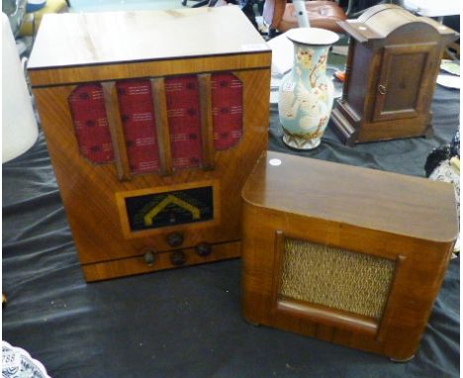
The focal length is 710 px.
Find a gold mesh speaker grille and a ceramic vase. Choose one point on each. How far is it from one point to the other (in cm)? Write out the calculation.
Gold mesh speaker grille: pixel (335, 278), depth ≈ 119.1 cm
Ceramic vase: pixel (307, 89), depth ≈ 164.0 cm
Difference across the image ≈ 38.2 cm
Depth difference = 164.0 - 119.1 = 44.9 cm
Total distance = √(difference across the image² + depth difference²) = √(38.2² + 44.9²) = 59.0 cm
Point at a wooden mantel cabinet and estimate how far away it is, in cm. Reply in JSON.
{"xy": [389, 75], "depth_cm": 168.3}
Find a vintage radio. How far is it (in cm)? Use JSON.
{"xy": [151, 132], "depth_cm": 122.7}
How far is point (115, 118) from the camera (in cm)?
118.2
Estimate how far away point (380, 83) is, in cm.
168.3
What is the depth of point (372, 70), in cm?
166.6
